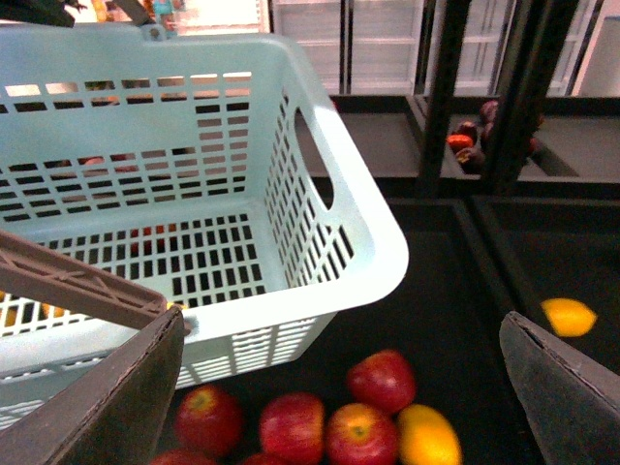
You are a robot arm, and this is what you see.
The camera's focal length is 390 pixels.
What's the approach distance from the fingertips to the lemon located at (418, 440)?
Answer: The axial distance from the jaws to the lemon located at (418, 440) is 15.4 cm.
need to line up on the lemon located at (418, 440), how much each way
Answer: Getting the TCP in line with the lemon located at (418, 440) takes 10.0 cm to the right and 29.7 cm down.
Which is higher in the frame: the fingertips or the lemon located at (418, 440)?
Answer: In the frame, the fingertips appear higher than the lemon located at (418, 440).
